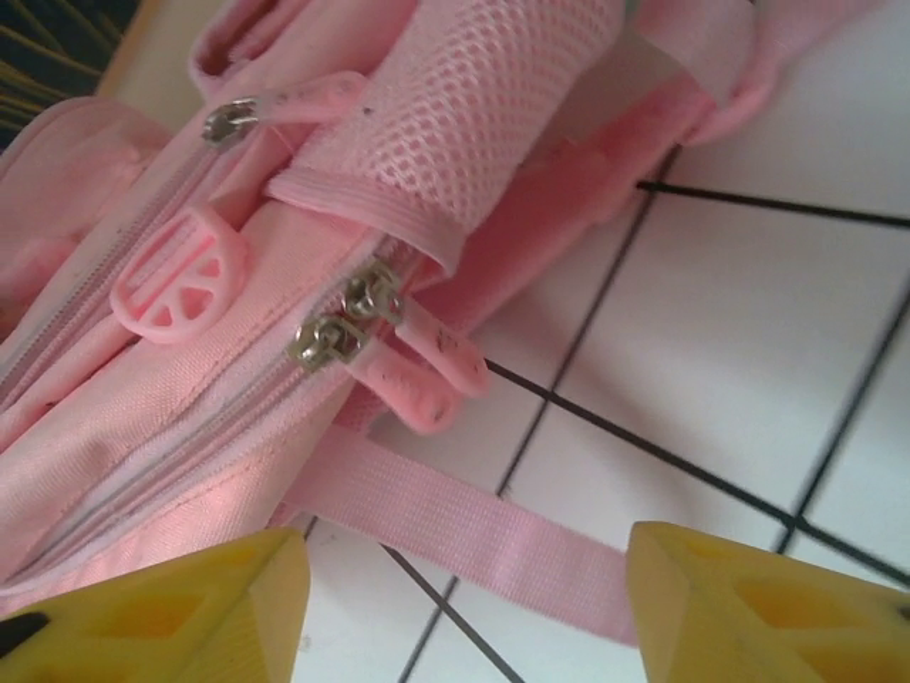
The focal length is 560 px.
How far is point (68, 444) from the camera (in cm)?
14.8
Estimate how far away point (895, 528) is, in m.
0.153
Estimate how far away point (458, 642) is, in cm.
22.6
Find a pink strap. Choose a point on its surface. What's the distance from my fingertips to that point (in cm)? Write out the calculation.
Where the fingertips would meet: at (467, 555), depth ≈ 9.3 cm
Pink strap: at (484, 547), depth ≈ 16.3 cm
Forward = object depth − fingertip depth = 16.3 − 9.3 = 7.0 cm
Right of the fingertips ≈ 0.6 cm
Down from the fingertips ≈ 2.3 cm
Straight-line distance = √(forward² + right² + down²) = √(7.0² + 0.6² + 2.3²) = 7.4 cm
